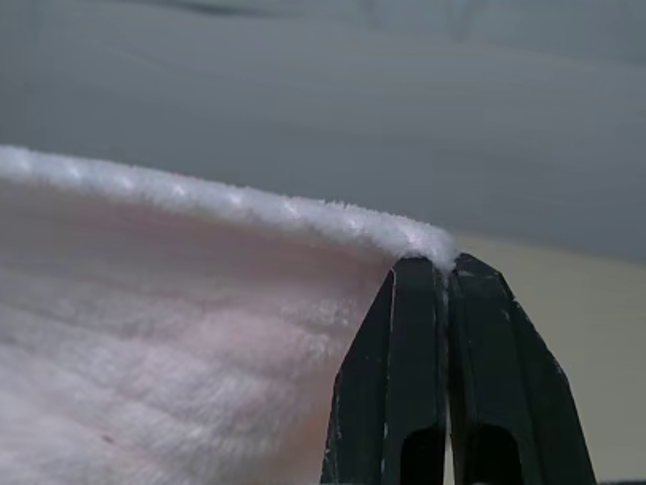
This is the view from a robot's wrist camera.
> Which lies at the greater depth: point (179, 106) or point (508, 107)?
Point (179, 106).
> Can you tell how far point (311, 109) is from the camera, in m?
1.27 metres.
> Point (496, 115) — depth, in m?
1.17 metres.
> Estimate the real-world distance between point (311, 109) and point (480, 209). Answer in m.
0.40 metres.
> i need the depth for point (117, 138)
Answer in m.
1.42 metres.
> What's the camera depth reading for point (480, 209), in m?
1.25 metres.
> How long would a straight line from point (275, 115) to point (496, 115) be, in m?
0.45 metres.
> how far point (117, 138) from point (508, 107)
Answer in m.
0.84 metres.
